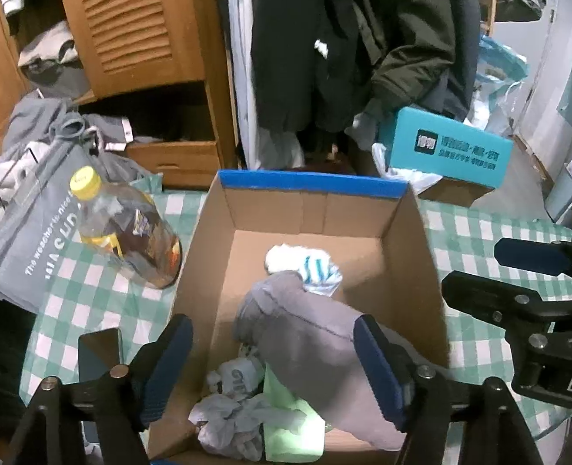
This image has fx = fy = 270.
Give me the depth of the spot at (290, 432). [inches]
8.0 in
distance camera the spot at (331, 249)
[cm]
35.7 cm
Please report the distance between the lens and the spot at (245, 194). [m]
0.319 m
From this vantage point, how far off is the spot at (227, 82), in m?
0.649 m
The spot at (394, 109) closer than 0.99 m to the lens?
Yep
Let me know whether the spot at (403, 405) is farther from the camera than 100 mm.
Nope
